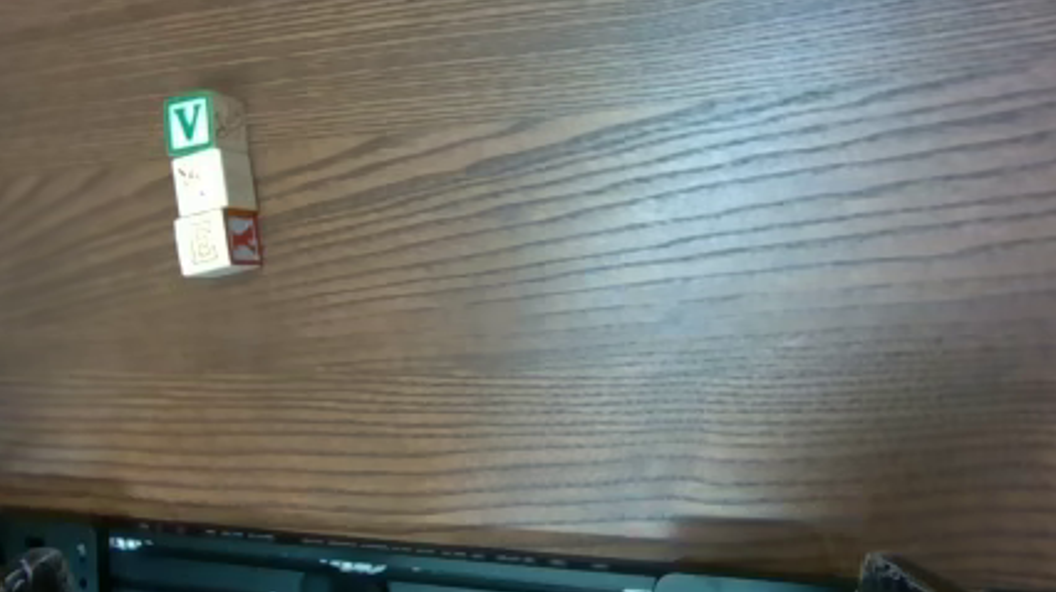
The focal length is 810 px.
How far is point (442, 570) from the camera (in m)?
0.378
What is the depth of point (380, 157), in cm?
40.7
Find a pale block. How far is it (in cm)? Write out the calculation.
Location: (214, 234)
Edge pixels: (177, 248), (258, 237)
Size in pixels = √((258 − 177)² + (248 − 237)²) = 82 px
Real size ≈ 4.1 cm
Distance = focal length × real size ÷ size in pixels = 810 × 4.1 ÷ 82 = 40.5 cm
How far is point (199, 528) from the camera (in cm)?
43.7
